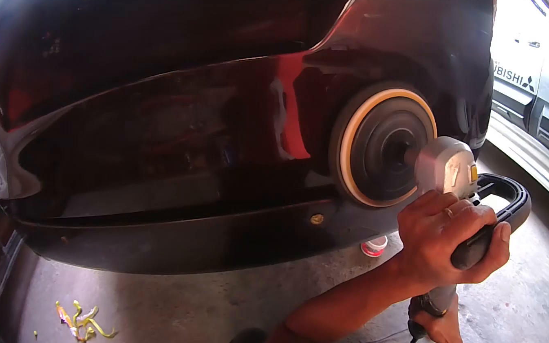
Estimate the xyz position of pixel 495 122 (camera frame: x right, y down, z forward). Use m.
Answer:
(1.663, -0.401, 1.332)

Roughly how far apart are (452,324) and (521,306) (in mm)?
1117

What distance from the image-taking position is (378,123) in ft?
0.974

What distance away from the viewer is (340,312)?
269mm

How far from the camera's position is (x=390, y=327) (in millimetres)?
793

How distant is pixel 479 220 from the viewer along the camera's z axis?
13.8cm

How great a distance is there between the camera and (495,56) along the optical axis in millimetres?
1132

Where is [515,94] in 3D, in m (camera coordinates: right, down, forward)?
(1.521, -0.531, 0.998)

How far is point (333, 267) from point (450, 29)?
40.79 inches

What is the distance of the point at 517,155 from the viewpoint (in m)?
1.151

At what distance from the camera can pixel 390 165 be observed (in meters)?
0.323

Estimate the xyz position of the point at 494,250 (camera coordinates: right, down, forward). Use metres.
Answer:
(0.170, 0.065, 0.133)

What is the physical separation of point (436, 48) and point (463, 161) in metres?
0.226

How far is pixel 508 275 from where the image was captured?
2.726 feet

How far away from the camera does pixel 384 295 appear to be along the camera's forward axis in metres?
0.232

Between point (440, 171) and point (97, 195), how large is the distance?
61.27 inches
